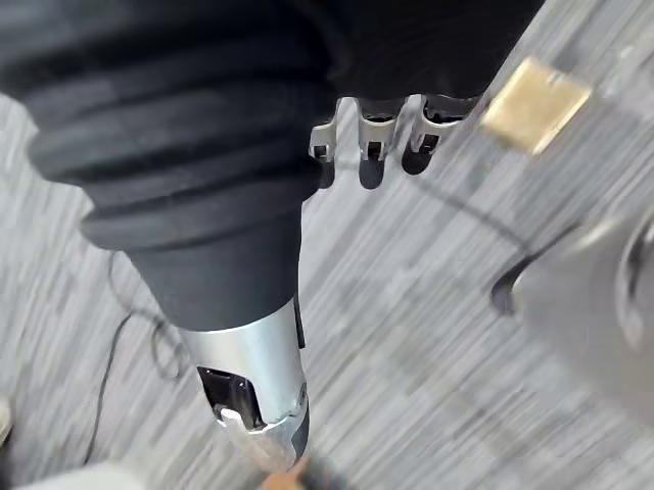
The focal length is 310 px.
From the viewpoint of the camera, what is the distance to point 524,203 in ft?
1.603

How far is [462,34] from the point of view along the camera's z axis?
2.69 inches

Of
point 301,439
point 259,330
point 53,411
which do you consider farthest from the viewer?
point 53,411

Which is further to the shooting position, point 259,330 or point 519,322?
point 519,322

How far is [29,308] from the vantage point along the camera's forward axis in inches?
46.32

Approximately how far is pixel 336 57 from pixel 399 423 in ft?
2.135

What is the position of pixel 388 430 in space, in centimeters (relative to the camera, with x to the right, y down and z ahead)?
(13.3, 33.4, 59.7)

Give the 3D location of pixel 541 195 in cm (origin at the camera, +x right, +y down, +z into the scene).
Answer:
(34.3, -9.6, 48.0)

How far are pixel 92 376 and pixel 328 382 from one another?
2.807 feet

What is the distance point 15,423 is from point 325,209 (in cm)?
168.2

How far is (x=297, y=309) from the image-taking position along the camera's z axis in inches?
3.22

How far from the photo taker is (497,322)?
51.6 cm

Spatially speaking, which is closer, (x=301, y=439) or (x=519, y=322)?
(x=301, y=439)

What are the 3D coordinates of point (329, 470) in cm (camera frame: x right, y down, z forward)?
(2.0, 44.8, 65.1)

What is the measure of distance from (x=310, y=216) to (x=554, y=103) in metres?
0.443

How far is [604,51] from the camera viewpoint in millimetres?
433

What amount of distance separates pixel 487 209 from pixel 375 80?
1.662 feet

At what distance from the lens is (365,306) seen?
60.6 cm

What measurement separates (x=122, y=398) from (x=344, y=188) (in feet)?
3.068

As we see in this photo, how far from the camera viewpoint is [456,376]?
0.545 metres

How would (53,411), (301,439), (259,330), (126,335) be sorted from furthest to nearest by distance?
1. (53,411)
2. (126,335)
3. (301,439)
4. (259,330)

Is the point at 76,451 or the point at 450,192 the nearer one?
the point at 450,192

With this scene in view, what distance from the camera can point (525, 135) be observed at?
0.483 m
